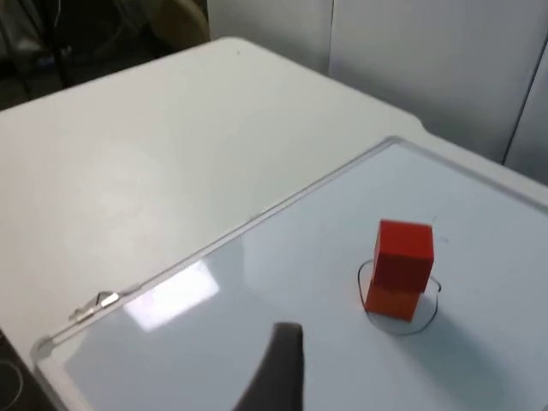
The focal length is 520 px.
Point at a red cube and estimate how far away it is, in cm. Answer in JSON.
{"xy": [404, 247], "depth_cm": 48.0}
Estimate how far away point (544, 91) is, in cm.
73.3
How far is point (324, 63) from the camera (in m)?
1.044
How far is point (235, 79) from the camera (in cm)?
97.9
